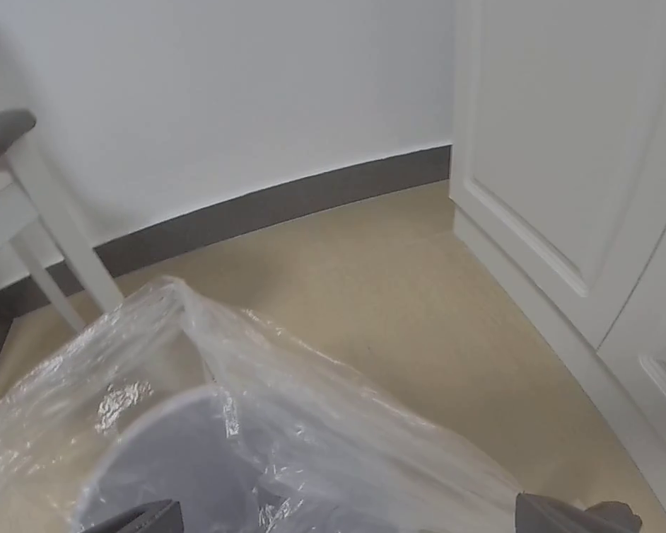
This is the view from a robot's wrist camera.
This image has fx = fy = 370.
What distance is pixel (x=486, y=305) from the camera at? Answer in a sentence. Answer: That's 59.1 cm.
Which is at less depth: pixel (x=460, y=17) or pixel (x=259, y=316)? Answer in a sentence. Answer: Pretty sure it's pixel (x=460, y=17).
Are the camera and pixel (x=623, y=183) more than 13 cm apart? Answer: yes
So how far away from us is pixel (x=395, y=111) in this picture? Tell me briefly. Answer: Close to 78.0 cm.
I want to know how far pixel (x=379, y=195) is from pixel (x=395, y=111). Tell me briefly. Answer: approx 20.6 cm
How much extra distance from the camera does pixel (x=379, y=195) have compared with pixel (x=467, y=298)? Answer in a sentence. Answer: Pixel (x=379, y=195) is 29.0 cm farther back.
